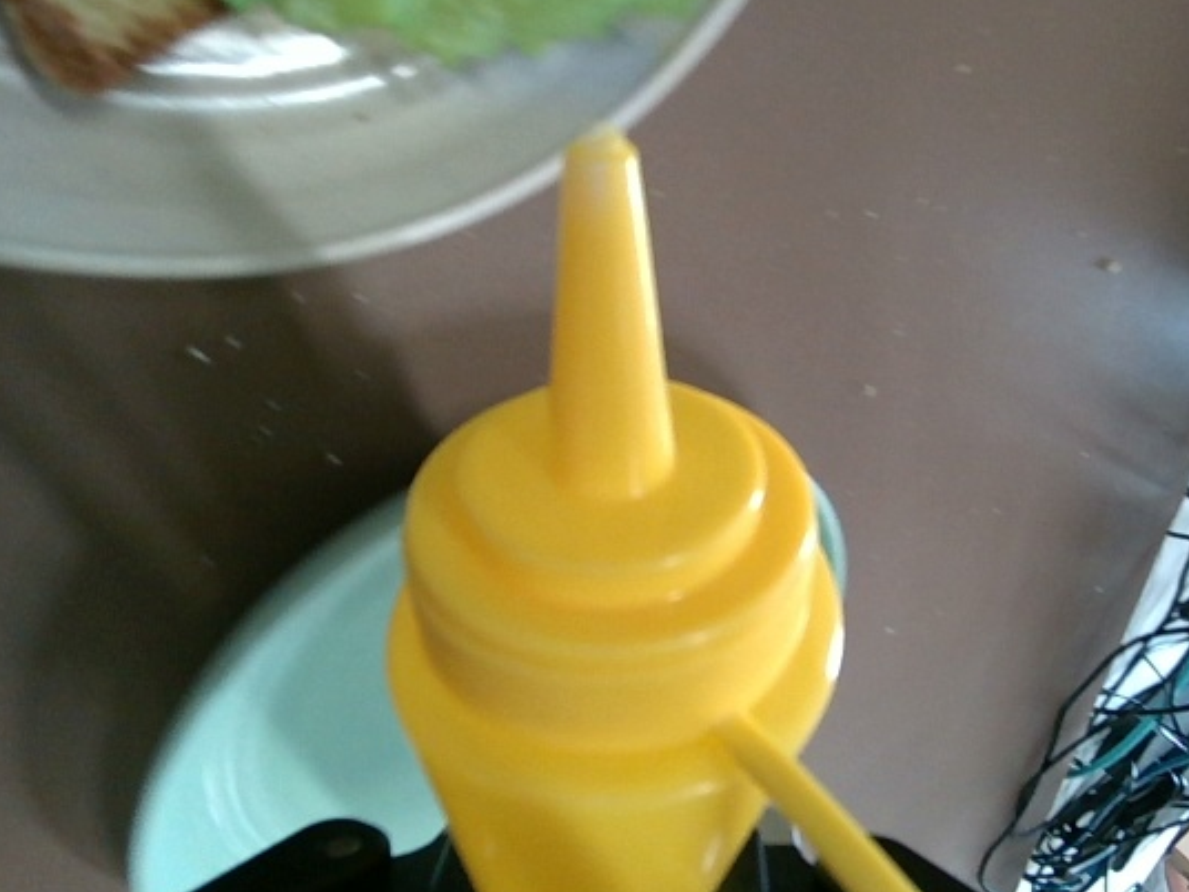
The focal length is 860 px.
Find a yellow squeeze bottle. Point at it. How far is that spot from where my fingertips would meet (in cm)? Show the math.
Where the fingertips would meet: pixel (647, 771), depth ≈ 16.4 cm
Yellow squeeze bottle: pixel (617, 633), depth ≈ 10.4 cm
Ahead = object depth − fingertip depth = 10.4 − 16.4 = -6.0 cm
Right of the fingertips ≈ 0.0 cm
Down from the fingertips ≈ -3.9 cm
Total distance = √(ahead² + right² + down²) = √((-6.0)² + 0.0² + (-3.9)²) = 7.2 cm
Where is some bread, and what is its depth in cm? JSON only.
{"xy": [89, 1], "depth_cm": 10.6}
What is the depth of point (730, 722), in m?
0.108
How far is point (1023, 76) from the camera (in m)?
0.245
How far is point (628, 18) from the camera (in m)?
0.134
